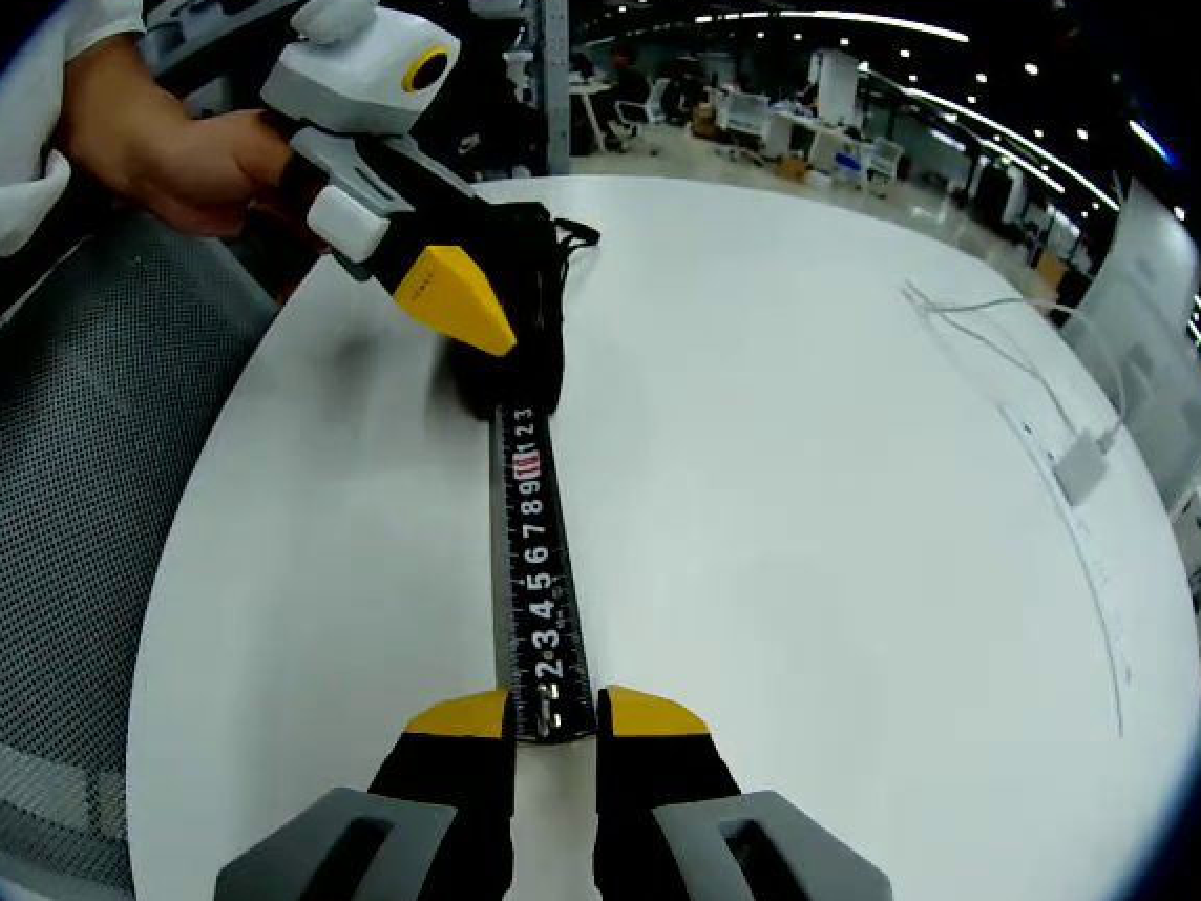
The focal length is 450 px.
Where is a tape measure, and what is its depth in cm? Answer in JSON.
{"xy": [544, 647], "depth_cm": 12.4}
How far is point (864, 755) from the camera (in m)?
0.105
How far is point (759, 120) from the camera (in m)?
2.955
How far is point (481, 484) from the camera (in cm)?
18.9
